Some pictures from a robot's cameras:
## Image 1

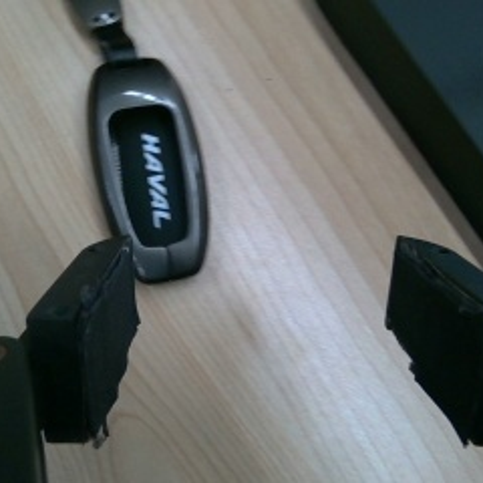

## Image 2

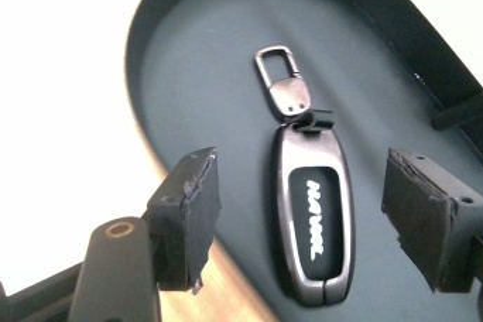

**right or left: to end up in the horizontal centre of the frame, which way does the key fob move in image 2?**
left

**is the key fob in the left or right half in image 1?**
left

